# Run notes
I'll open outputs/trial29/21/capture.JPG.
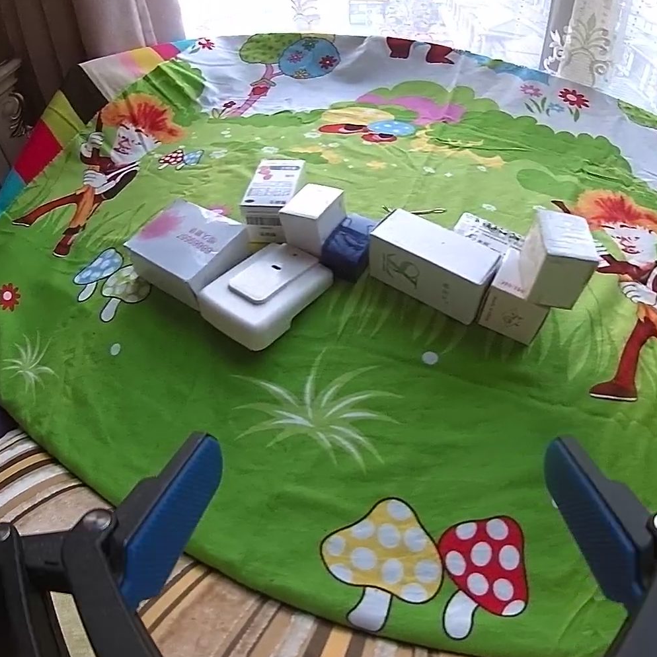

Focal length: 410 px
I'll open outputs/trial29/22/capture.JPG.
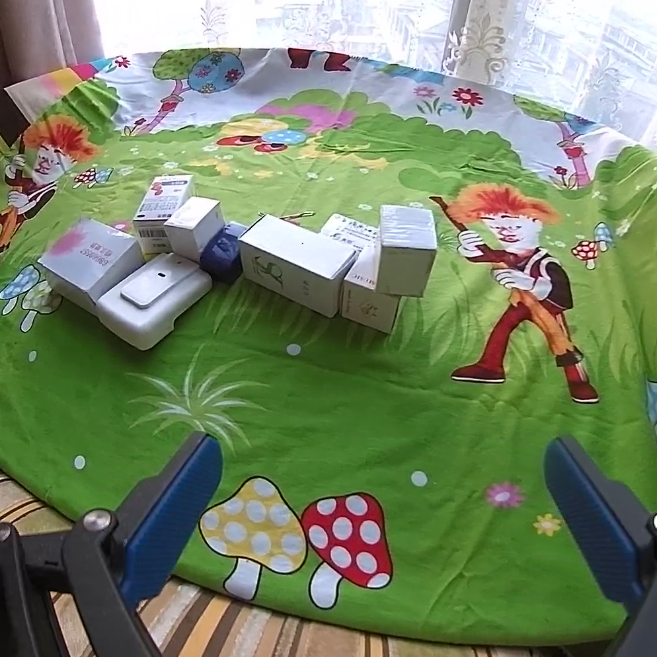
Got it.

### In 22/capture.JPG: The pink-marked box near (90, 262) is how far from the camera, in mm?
262

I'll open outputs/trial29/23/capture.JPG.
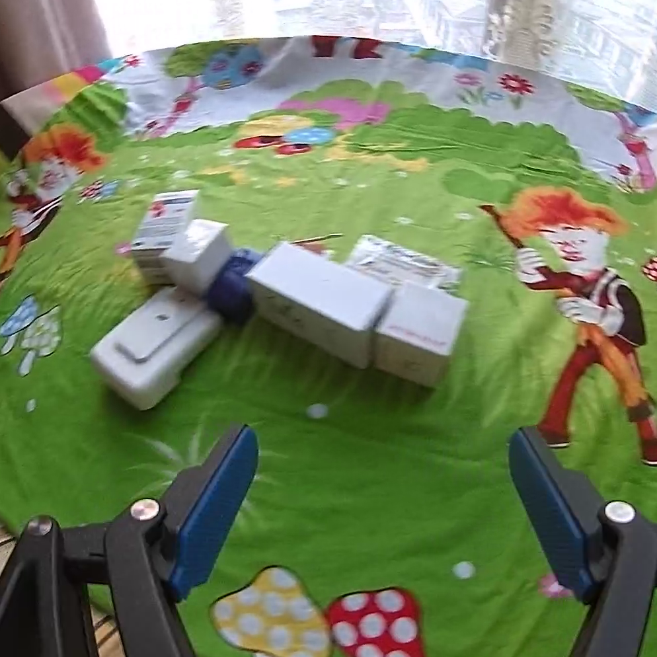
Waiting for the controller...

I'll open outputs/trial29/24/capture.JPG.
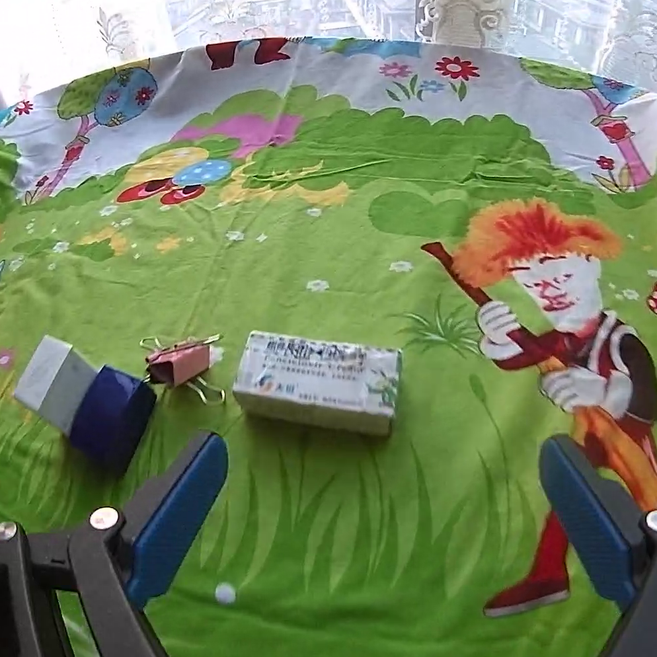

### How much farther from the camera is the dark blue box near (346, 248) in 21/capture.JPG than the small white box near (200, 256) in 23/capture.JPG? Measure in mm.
47

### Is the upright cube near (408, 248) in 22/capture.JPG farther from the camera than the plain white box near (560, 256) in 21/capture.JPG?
Yes

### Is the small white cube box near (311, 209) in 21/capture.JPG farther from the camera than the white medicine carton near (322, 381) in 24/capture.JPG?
Yes

